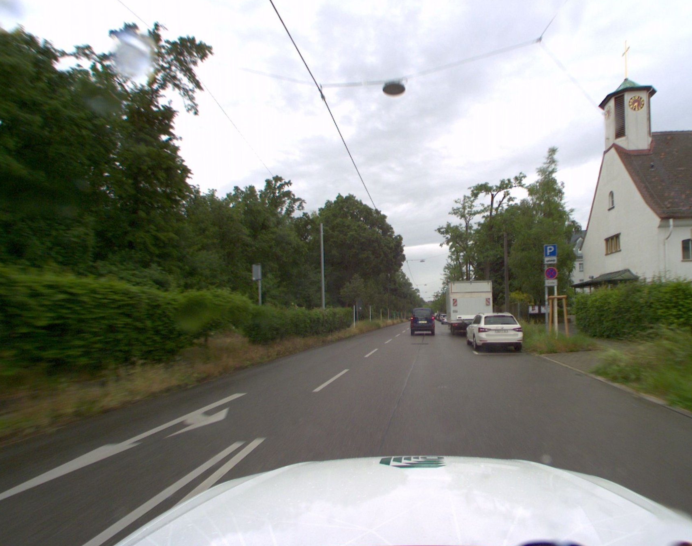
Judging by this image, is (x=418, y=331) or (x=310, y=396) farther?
(x=418, y=331)

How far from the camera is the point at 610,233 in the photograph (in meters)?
27.4

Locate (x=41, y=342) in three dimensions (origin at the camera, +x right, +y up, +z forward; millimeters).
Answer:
(-4698, -1124, 6979)

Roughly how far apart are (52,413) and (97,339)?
5.30 feet

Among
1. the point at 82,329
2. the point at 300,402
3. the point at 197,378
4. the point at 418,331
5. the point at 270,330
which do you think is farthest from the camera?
the point at 418,331

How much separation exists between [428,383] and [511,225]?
2729 centimetres

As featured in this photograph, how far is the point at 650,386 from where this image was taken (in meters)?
6.07

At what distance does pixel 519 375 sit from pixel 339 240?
45.4m

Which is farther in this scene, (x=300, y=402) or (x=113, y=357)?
(x=113, y=357)

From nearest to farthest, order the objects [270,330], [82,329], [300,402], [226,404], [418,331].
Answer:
[300,402] → [226,404] → [82,329] → [270,330] → [418,331]

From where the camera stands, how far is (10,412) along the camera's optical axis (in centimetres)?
617

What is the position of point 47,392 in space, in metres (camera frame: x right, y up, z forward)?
(-4.62, -1.90, 6.91)

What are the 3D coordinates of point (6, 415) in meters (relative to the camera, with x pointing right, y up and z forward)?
(-4.66, -2.00, 6.17)

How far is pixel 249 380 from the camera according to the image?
32.3 ft

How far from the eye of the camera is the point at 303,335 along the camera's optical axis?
1947 cm

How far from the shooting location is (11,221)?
52.9 ft

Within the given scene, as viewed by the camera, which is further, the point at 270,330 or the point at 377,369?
the point at 270,330

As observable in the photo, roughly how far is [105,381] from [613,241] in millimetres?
31410

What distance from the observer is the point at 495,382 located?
773 centimetres

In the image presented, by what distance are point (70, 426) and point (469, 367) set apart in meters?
8.24

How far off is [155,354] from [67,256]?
29.5 ft

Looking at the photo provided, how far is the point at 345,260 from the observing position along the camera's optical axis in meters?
59.0

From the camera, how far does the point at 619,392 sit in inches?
244
